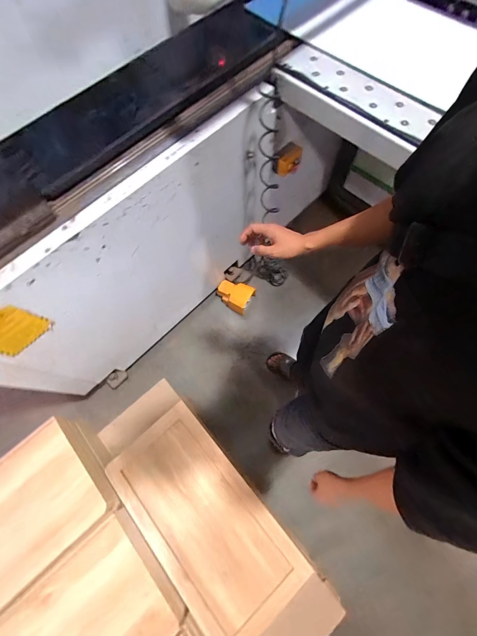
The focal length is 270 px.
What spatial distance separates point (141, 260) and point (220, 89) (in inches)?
22.51

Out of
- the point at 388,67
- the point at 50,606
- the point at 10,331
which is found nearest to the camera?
the point at 10,331

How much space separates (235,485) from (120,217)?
1.01 m

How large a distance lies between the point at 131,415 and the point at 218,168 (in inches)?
41.81

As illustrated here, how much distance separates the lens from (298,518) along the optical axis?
4.042 ft

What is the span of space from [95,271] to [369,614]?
1.70 metres

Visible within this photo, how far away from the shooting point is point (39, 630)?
2.666ft

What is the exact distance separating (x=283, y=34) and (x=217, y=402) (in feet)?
4.56

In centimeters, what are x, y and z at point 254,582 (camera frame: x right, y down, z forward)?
(5.4, 89.4, 92.3)

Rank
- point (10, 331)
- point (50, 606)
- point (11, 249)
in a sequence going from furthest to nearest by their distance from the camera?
1. point (50, 606)
2. point (10, 331)
3. point (11, 249)

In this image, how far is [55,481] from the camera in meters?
0.93

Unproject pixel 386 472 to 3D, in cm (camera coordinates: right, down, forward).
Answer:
(25.3, 26.3, 46.5)

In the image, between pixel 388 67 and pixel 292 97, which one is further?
pixel 388 67

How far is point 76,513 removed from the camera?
914mm

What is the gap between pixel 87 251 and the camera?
0.76 metres

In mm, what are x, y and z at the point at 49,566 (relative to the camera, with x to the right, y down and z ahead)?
(-591, 777, 854)

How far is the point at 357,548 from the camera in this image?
1223 mm

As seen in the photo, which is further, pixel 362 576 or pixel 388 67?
pixel 362 576

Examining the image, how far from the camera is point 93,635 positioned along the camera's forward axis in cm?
80.5

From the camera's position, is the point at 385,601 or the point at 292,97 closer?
the point at 292,97

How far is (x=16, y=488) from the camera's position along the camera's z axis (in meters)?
0.91

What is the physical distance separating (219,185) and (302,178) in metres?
0.41

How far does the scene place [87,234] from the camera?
2.350ft
